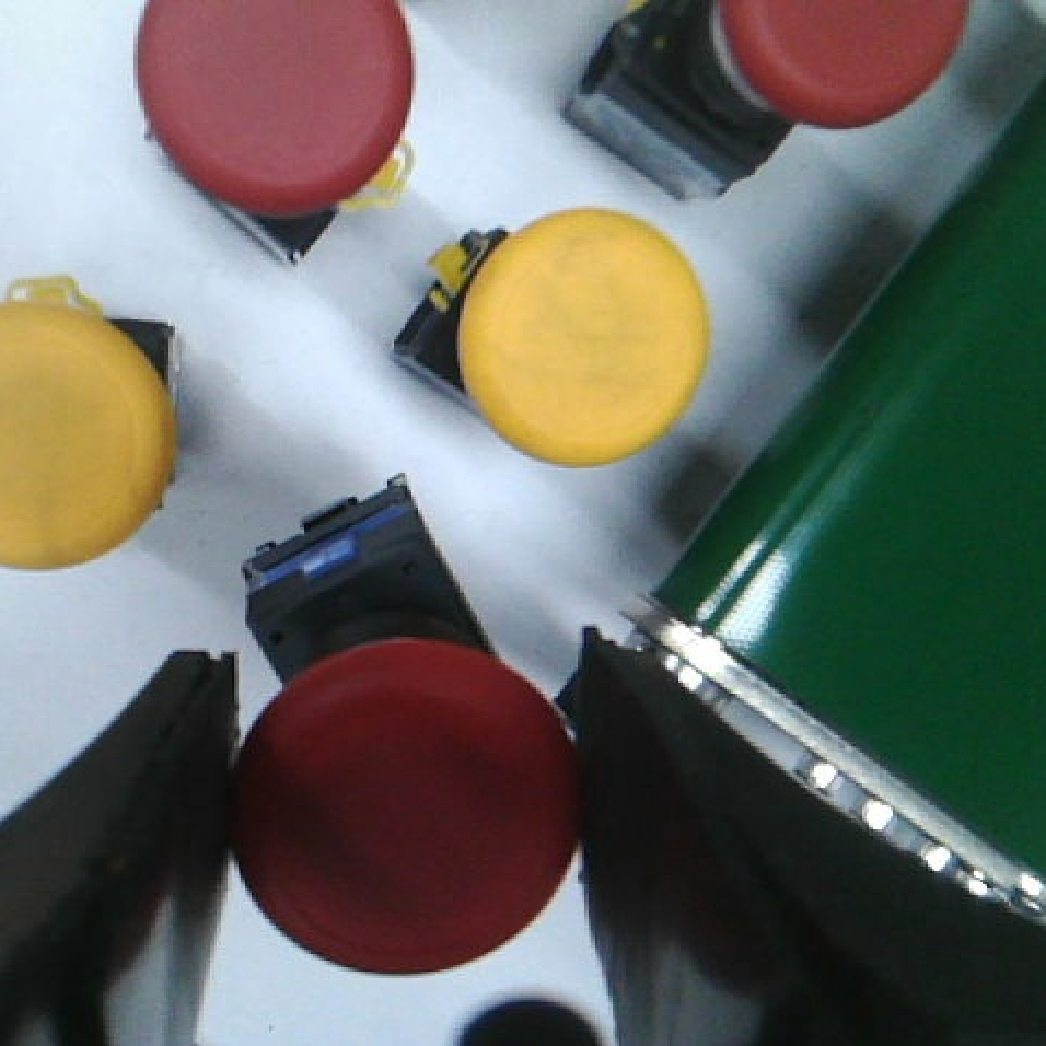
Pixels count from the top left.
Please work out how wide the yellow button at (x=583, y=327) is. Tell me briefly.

Somewhere near 38 mm.

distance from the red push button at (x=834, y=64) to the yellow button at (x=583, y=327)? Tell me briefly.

About 53 mm apart.

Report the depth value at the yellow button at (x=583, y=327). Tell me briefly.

160 mm, roughly.

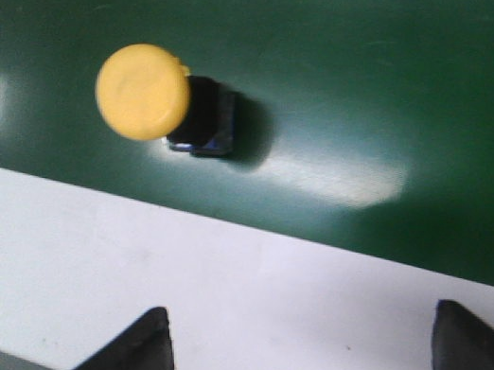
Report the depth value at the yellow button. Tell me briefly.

175 mm, roughly.

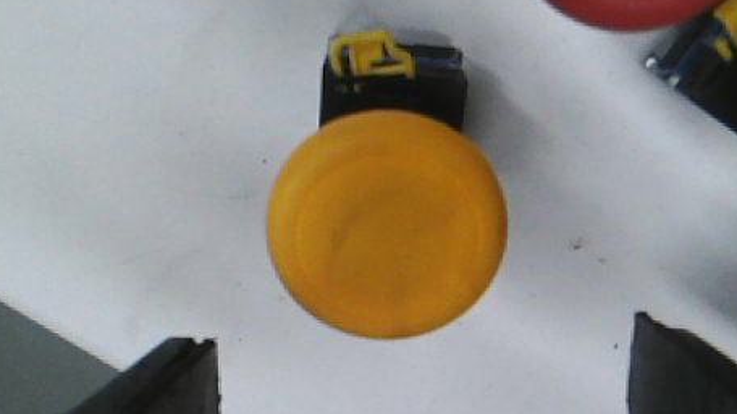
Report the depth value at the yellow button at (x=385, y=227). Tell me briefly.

122 mm, roughly.

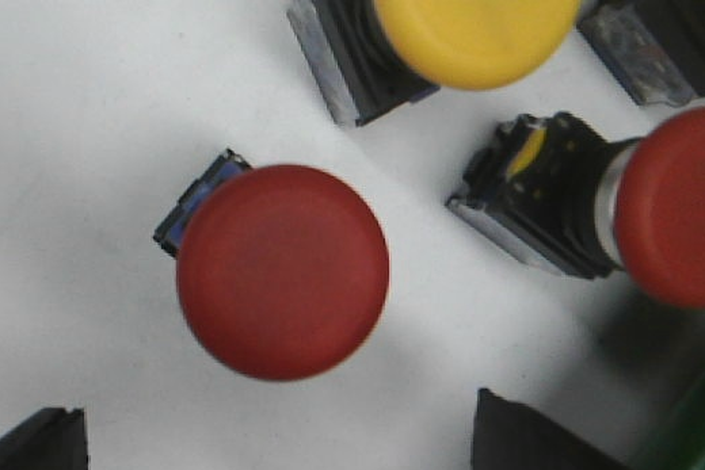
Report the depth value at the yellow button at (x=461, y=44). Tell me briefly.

114 mm, roughly.

